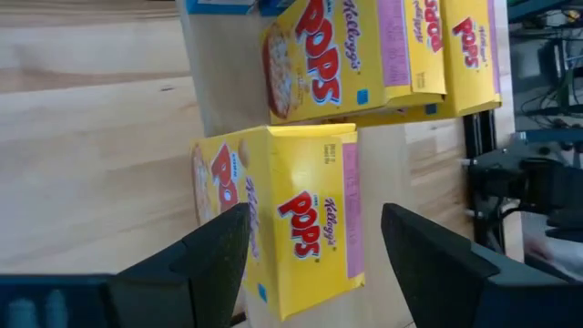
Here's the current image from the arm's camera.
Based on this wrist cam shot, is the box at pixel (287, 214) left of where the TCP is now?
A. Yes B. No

A

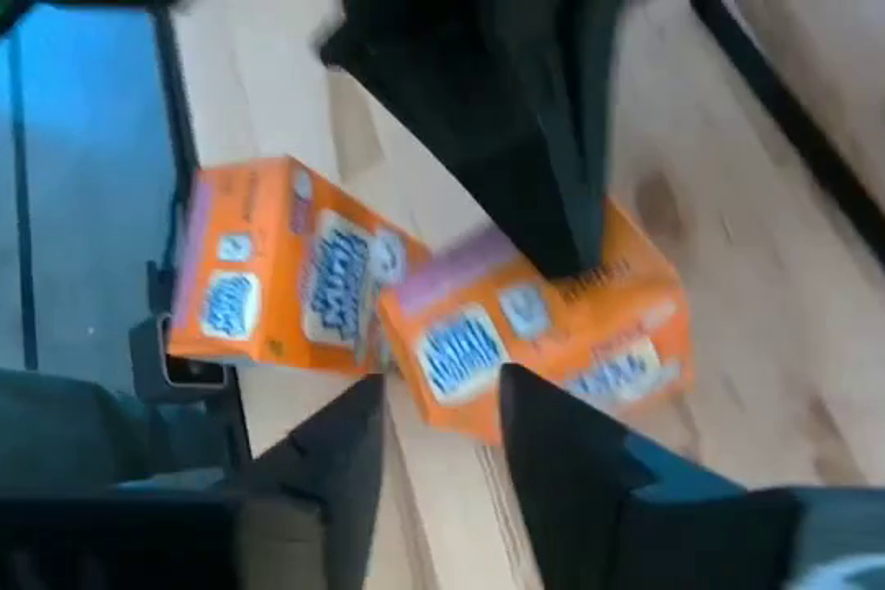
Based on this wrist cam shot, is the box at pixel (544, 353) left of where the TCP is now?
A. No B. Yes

A

